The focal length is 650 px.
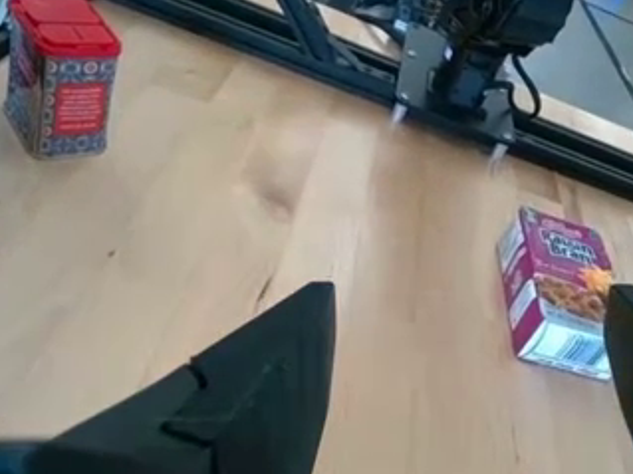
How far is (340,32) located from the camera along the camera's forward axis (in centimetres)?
71.8

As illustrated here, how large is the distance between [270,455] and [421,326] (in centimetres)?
35.2

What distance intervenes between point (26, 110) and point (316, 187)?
0.643 ft

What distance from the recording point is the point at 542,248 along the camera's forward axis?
45.1 centimetres

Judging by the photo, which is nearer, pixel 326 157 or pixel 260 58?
pixel 326 157

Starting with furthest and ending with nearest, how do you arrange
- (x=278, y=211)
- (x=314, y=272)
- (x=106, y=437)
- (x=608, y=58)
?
(x=608, y=58), (x=278, y=211), (x=314, y=272), (x=106, y=437)

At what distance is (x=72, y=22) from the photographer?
40.3cm

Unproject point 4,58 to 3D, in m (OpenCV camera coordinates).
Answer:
(-0.229, -0.134, 0.512)

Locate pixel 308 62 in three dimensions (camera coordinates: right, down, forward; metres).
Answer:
(-0.006, -0.167, 0.616)

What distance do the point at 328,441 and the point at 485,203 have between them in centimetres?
28.8

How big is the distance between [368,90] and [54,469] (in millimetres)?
605

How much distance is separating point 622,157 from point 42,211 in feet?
1.849

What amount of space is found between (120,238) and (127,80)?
18.0 centimetres

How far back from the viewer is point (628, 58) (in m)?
3.923

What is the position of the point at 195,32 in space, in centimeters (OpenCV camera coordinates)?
(-11.1, -19.2, 61.8)

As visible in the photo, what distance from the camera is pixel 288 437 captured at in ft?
0.268

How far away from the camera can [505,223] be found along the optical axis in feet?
1.760

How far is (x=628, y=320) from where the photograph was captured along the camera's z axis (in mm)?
92

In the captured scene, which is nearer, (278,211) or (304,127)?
(278,211)

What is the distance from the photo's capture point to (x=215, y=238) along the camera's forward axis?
42.3cm

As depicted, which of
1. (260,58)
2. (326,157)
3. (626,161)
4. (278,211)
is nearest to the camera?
(278,211)

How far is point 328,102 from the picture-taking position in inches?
23.59

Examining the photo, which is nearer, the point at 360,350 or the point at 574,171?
the point at 360,350
